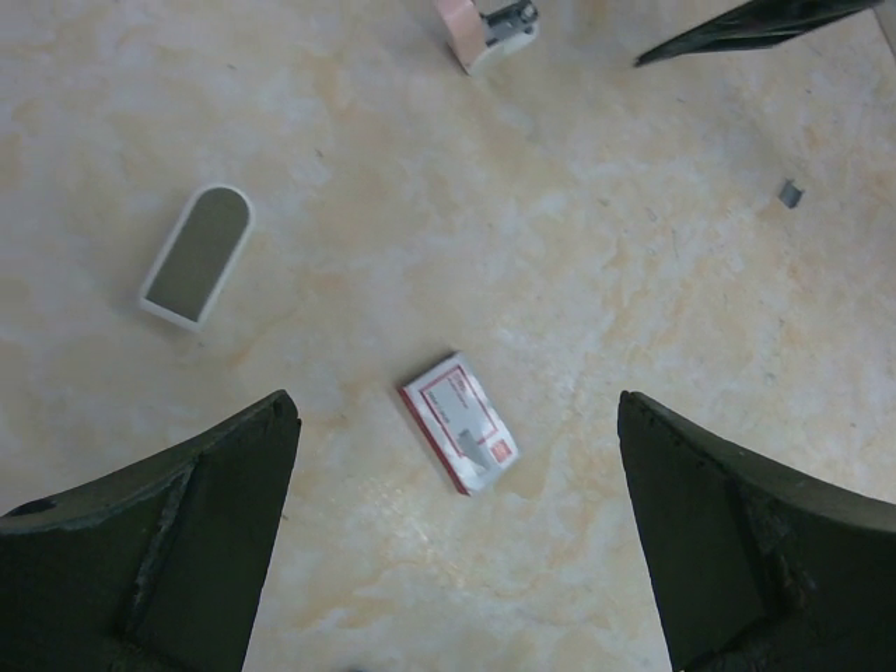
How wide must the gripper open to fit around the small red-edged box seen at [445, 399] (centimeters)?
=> approximately 4.0 centimeters
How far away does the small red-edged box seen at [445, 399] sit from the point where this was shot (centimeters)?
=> approximately 28.9 centimeters
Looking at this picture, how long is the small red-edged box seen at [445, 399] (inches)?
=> approximately 2.7 inches
